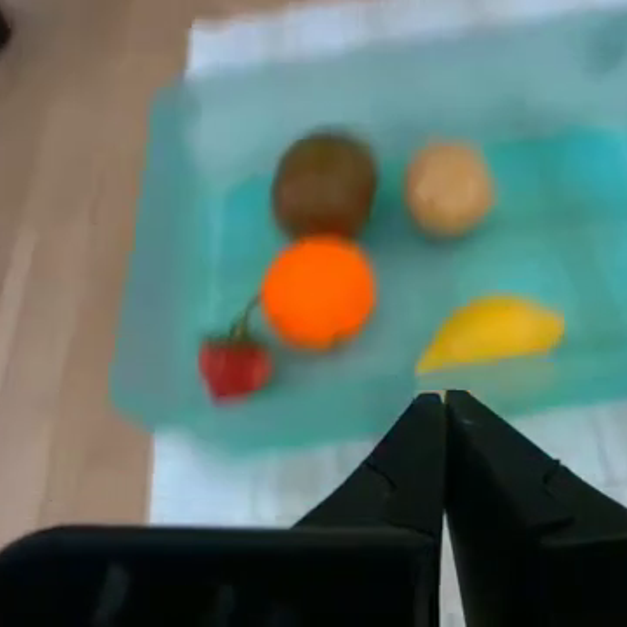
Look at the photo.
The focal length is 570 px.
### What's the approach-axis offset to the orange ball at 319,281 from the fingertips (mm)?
~140mm.

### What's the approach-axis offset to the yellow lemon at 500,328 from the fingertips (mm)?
~111mm.

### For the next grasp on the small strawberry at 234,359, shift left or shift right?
Left.

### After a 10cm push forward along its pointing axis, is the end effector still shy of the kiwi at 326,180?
Yes.

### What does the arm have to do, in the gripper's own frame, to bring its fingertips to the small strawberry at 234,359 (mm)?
77mm to the left; 42mm down; 122mm forward.

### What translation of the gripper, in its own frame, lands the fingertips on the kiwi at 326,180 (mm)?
41mm to the left; 26mm up; 176mm forward.

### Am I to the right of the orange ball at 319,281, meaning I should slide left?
Yes.

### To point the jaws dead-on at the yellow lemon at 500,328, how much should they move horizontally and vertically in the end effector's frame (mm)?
32mm to the right; 24mm down.

